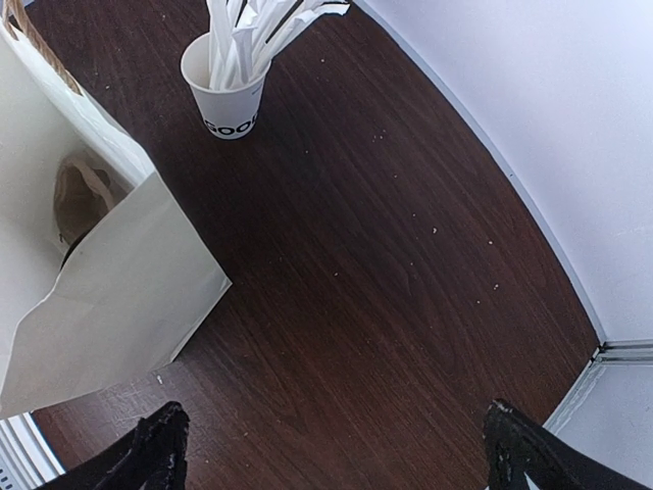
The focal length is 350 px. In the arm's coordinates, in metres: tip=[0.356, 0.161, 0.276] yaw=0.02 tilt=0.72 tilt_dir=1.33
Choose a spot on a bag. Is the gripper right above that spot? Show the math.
Bag: at (89, 324)
Spot straight below the gripper: (281, 364)
Gap right in the picture: about -0.092 m
Gap up in the picture: about 0.029 m
Picture right, in the arm's axes = (cos(yaw), sin(yaw)) = (cos(0.02), sin(0.02)) = (1.000, 0.020)
Picture up, in the arm's axes = (-sin(yaw), cos(yaw)) = (-0.020, 1.000)
Move = gap right * picture right + gap up * picture up = -0.092 * (1.000, 0.020) + 0.029 * (-0.020, 1.000) = (-0.093, 0.027) m
New position = tip + move = (0.356, 0.161) + (-0.093, 0.027) = (0.263, 0.188) m
Length of the move = sqrt((-0.093)^2 + 0.027^2) = 0.097 m
Lined up (within 0.02 m)? 0.097 >= 0.02, so no
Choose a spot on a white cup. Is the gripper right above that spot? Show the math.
White cup: at (230, 111)
Spot straight below the gripper: (281, 364)
Gap right in the picture: about -0.063 m
Gap up in the picture: about 0.244 m
Picture right, in the arm's axes = (cos(yaw), sin(yaw)) = (cos(0.02), sin(0.02)) = (1.000, 0.020)
Picture up, in the arm's axes = (-sin(yaw), cos(yaw)) = (-0.020, 1.000)
Move = gap right * picture right + gap up * picture up = -0.063 * (1.000, 0.020) + 0.244 * (-0.020, 1.000) = (-0.068, 0.243) m
New position = tip + move = (0.356, 0.161) + (-0.068, 0.243) = (0.288, 0.404) m
Length of the move = sqrt((-0.068)^2 + 0.243^2) = 0.252 m
Lined up (within 0.02 m)? 0.252 >= 0.02, so no
